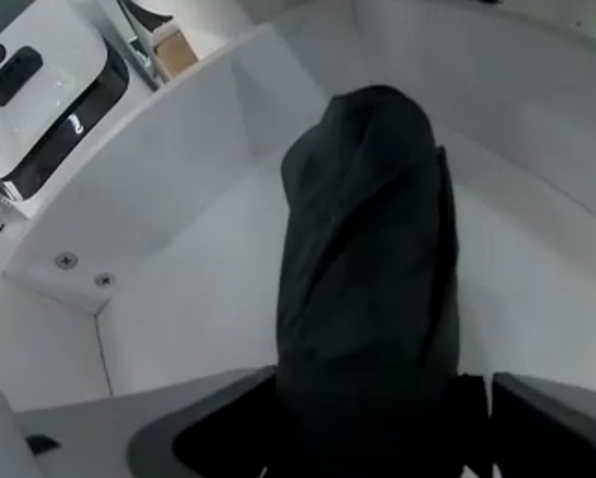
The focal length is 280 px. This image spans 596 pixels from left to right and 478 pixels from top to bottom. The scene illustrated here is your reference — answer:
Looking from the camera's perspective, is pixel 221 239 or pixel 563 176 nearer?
pixel 563 176

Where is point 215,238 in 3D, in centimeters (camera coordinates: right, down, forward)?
(-5.3, -0.1, 18.5)

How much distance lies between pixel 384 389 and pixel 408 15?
19.2 cm

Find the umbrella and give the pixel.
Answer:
[361,223]

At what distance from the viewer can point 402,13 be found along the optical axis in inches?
5.15

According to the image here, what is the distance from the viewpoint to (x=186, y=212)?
0.196 m

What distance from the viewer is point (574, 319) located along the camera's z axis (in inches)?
3.10

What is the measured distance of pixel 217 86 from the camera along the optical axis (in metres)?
0.158

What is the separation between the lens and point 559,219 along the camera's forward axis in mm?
98

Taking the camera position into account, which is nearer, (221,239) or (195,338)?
(195,338)

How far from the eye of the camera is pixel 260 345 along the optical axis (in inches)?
5.49

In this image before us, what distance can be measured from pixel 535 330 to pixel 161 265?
8.72 inches

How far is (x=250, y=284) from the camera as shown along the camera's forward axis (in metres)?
0.158

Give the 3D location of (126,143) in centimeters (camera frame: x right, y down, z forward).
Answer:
(-9.9, -5.2, 15.2)

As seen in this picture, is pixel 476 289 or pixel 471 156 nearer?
pixel 476 289

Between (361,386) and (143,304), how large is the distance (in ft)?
0.529

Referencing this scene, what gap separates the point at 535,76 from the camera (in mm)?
85

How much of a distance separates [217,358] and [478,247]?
0.477 ft
